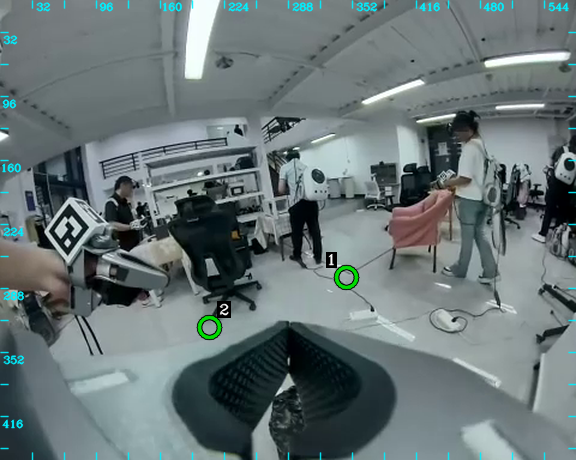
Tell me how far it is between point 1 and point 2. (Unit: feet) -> 5.0 ft
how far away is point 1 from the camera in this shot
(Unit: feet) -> 6.5 ft
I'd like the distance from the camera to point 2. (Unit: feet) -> 4.9 ft
